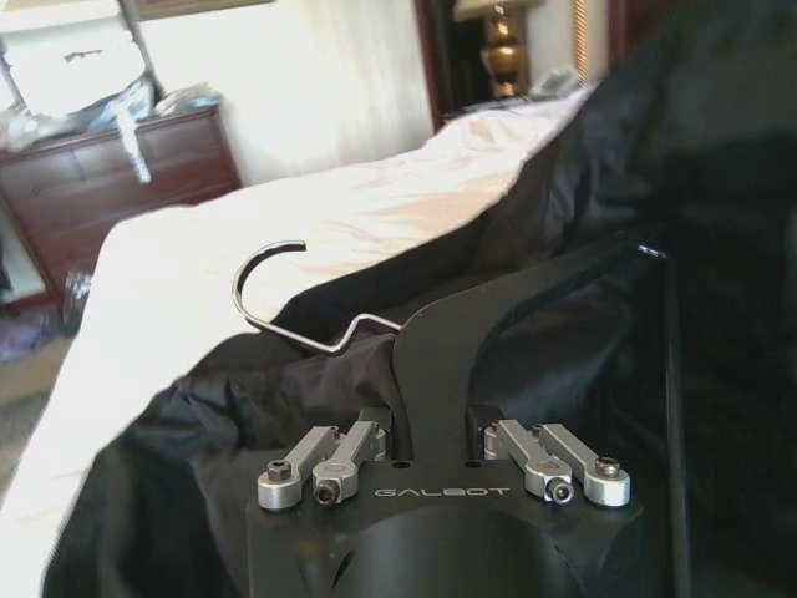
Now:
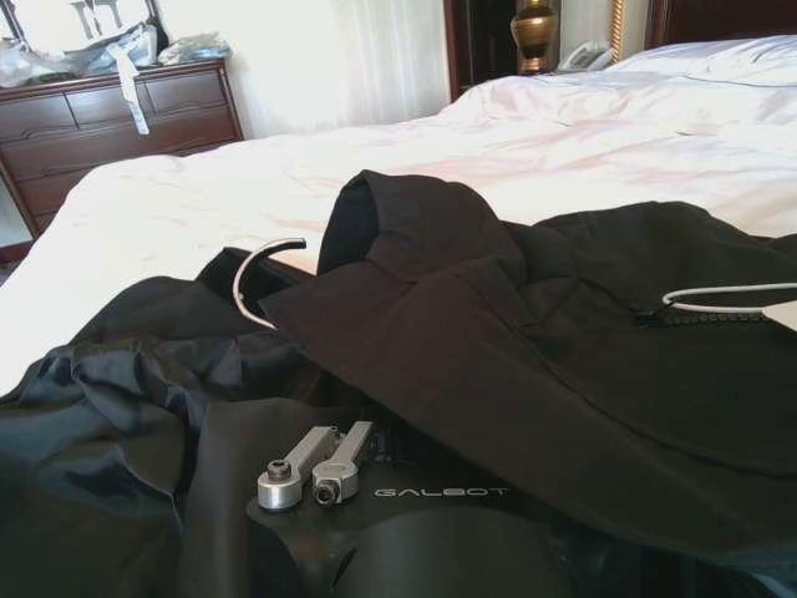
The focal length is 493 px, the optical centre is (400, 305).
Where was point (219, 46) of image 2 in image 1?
[211, 95]
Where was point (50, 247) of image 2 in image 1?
[103, 301]
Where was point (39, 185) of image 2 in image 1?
[50, 237]
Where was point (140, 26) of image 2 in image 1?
[137, 82]
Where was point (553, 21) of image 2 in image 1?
[521, 51]
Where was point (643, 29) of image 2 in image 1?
[605, 51]
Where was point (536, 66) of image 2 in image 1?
[509, 91]
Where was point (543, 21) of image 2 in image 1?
[512, 51]
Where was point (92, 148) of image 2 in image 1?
[97, 199]
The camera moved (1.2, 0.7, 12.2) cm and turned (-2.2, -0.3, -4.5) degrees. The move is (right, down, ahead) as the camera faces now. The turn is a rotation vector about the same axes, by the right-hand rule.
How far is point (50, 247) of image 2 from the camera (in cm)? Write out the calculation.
In image 1: (103, 301)
Lens distortion: small
With the camera's turn undone = (103, 301) rotated by (2.2, 0.3, 4.5) degrees = (108, 259)
Shift in x = 108 - 50 = 58 px
Pixels from centre = 108 - 400 = -292 px
Depth = (focal length × move right - pixels from centre × move ahead) / shift = (493 × 1.2 - (-292) × 12.2) / 58 = (591.6 - (-3562.4)) / 58 = 4154 / 58 = 71.6 cm
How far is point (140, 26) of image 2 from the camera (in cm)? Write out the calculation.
In image 1: (137, 82)
Lens distortion: small
With the camera's turn undone = (137, 82) rotated by (2.2, 0.3, 4.5) degrees = (155, 39)
Shift in x = 155 - 140 = 15 px
Pixels from centre = 155 - 400 = -245 px
Depth = (focal length × move right - pixels from centre × move ahead) / shift = (493 × 1.2 - (-245) × 12.2) / 15 = (591.6 - (-2989)) / 15 = 3580.6 / 15 = 238.7 cm
